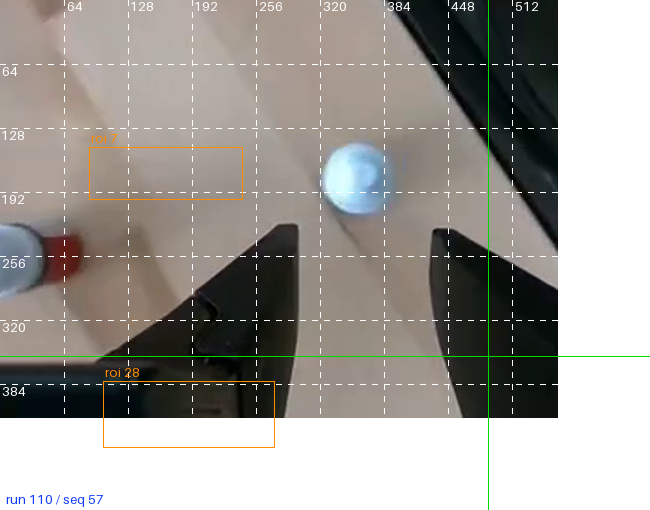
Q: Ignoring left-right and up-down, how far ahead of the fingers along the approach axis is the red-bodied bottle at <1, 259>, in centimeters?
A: roughly 1.8 centimetres
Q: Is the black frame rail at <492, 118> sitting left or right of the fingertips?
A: right
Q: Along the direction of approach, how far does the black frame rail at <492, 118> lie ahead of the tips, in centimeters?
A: roughly 7.0 centimetres
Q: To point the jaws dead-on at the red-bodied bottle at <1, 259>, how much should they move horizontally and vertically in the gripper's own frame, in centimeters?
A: 8.6 centimetres to the left / 1.2 centimetres down
